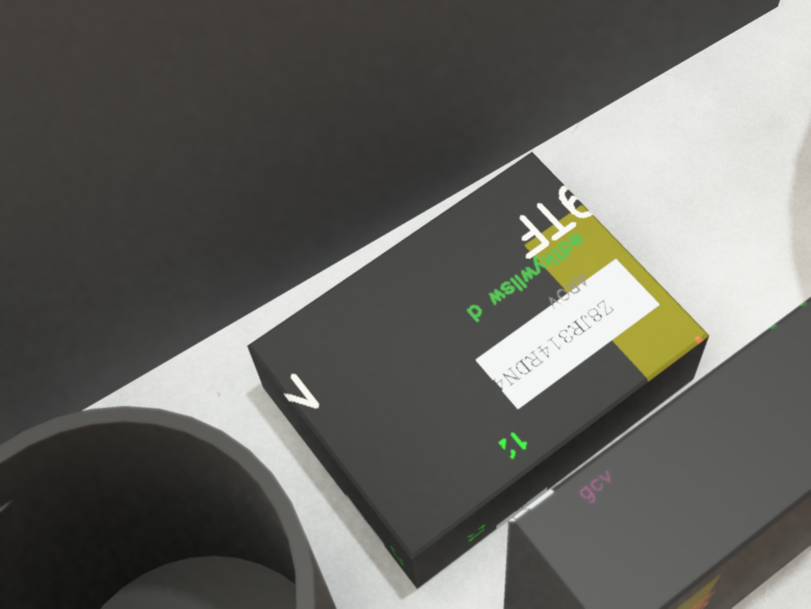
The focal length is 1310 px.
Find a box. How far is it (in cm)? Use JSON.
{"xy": [477, 364], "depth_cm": 30.6}
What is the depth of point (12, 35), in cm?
22.3
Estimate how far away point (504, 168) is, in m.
0.362
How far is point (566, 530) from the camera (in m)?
0.227
